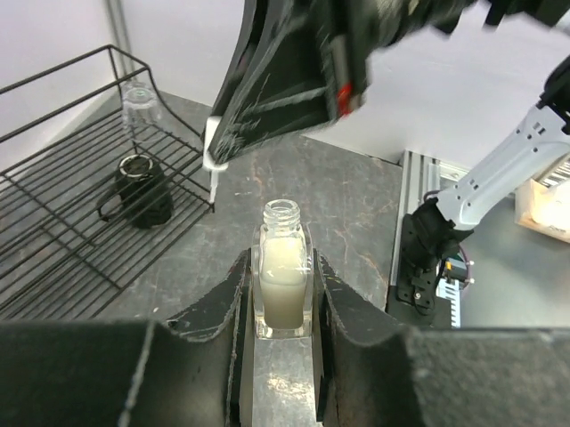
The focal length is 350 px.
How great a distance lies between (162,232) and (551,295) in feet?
2.439

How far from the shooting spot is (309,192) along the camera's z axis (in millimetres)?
731

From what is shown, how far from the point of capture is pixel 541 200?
737 mm

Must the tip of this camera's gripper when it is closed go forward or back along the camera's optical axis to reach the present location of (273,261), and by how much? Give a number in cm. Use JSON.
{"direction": "back", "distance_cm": 3.5}

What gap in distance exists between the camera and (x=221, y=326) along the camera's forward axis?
0.074m

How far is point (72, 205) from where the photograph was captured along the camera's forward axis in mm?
616

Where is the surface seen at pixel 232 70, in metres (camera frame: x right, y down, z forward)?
(-0.036, -0.089, 0.214)

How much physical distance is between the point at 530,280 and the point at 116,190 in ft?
2.556

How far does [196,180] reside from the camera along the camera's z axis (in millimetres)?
703

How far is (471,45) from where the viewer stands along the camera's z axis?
64.3cm

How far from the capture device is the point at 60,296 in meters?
0.518

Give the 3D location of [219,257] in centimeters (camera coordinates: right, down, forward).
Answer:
(-12.3, 7.4, 60.7)

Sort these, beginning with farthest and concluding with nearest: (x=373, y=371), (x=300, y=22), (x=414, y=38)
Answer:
(x=414, y=38)
(x=300, y=22)
(x=373, y=371)

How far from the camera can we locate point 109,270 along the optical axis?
21.86 inches

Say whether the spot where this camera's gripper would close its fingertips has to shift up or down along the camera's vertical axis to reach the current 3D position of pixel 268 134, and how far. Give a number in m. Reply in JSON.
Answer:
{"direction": "up", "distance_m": 0.069}

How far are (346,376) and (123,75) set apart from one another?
1005 millimetres

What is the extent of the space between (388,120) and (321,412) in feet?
2.595

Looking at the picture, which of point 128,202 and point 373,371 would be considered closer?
point 373,371

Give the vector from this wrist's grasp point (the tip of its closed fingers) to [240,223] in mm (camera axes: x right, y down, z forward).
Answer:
(-91, -2, 506)

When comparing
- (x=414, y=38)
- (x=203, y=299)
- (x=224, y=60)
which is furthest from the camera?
(x=224, y=60)

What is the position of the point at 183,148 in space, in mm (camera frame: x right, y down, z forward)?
(-230, -144, 751)

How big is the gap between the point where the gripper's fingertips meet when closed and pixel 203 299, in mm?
59

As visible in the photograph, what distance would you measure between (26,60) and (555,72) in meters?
0.819

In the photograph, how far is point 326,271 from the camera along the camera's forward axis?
12.1 cm

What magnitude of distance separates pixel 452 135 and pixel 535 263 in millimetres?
323

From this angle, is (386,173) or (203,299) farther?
(386,173)
